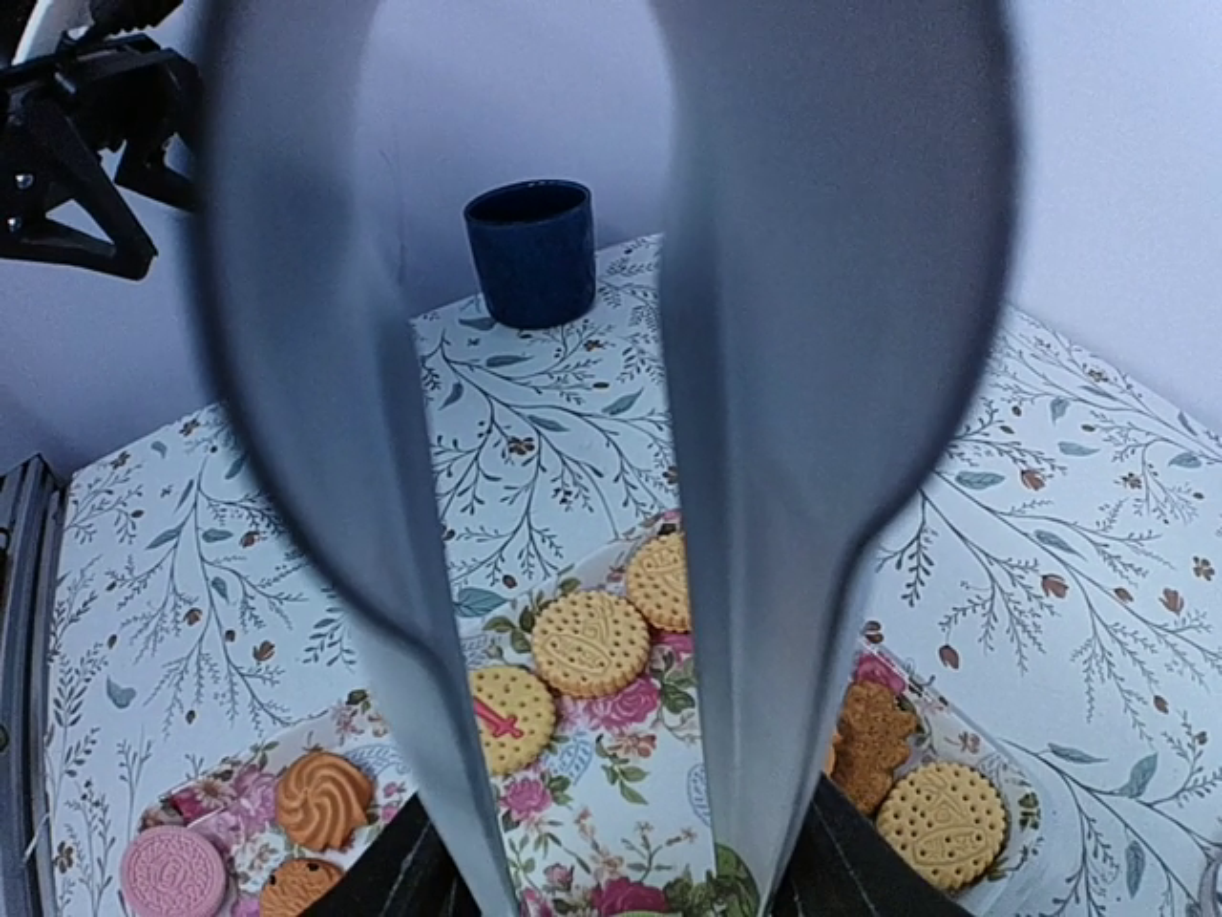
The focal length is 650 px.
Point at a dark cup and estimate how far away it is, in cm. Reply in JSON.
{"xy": [527, 228], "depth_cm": 39.7}
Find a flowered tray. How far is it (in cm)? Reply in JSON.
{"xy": [226, 803], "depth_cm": 20.8}
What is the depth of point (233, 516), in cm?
33.8
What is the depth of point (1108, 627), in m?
0.24
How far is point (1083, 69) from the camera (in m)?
0.31
